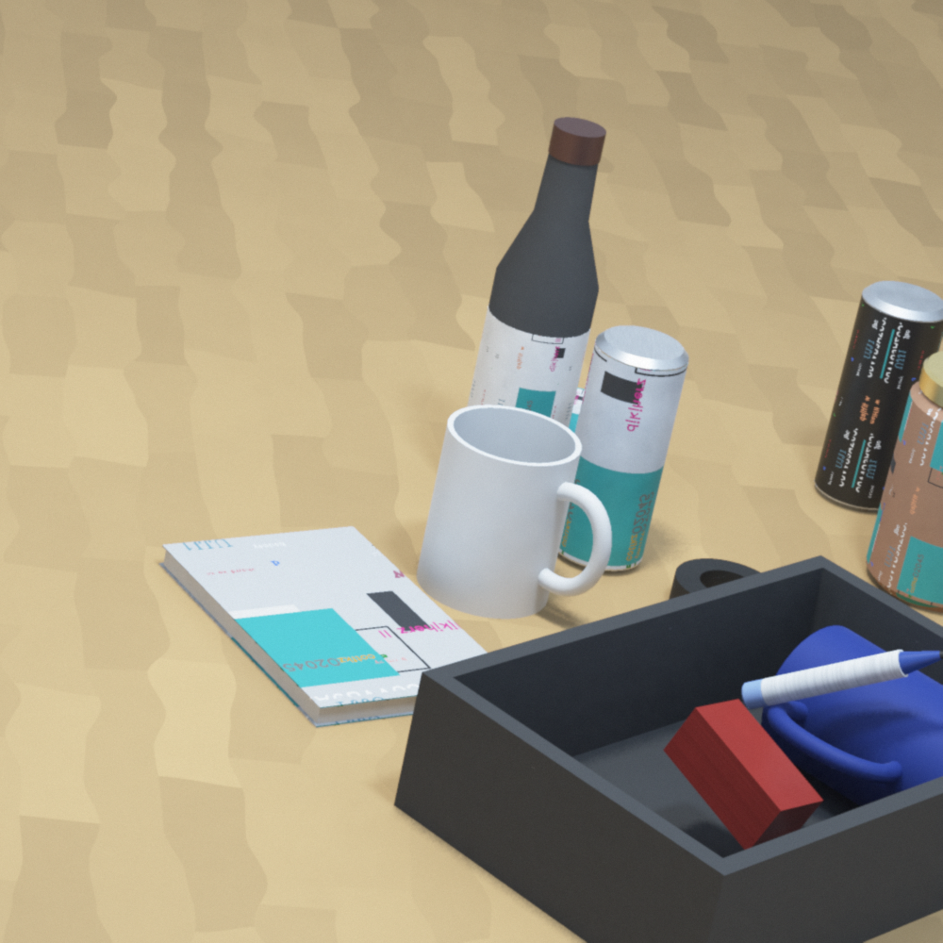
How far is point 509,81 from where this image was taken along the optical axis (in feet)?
9.098

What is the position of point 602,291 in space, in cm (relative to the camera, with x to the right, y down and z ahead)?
(8.8, -12.2, 240.6)

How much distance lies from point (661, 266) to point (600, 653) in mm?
728

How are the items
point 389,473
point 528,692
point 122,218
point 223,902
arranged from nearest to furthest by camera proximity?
point 223,902 < point 528,692 < point 389,473 < point 122,218

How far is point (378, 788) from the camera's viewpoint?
1747mm

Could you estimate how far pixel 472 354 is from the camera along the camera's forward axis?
2.265 meters

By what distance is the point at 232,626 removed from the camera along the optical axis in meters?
1.858

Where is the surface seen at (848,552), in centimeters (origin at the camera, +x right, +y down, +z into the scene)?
(22.3, 4.8, 210.2)

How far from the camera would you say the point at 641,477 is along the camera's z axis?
6.518 ft

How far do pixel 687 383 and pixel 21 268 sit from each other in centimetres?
43.2

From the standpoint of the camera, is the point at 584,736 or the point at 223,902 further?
the point at 584,736

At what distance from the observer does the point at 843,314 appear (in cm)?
245.4

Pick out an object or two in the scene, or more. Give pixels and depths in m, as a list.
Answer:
- can [624, 439]: 1.973 m
- mug [860, 724]: 1.779 m

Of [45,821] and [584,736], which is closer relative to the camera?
[45,821]

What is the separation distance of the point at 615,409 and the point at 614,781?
259 millimetres

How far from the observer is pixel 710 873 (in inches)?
62.63

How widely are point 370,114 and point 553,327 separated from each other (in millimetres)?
672

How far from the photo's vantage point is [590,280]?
2011 millimetres
